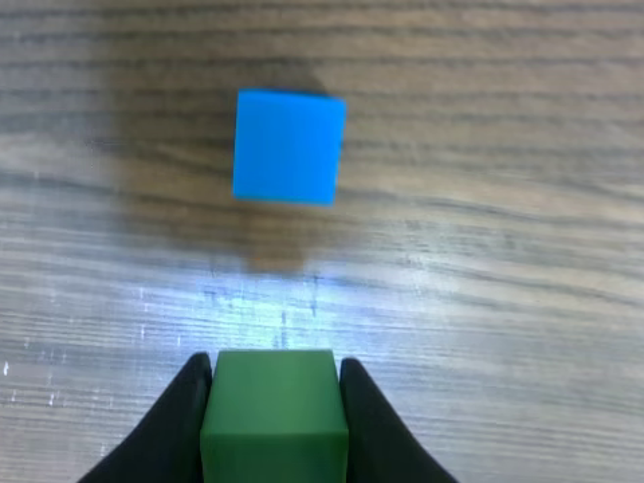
the blue cube at pixel (287, 145) physical width	1.0 inches
distance the blue cube at pixel (287, 145) to the green cube at pixel (271, 405)	2.3 inches
depth reading for the blue cube at pixel (287, 145)	4.2 inches
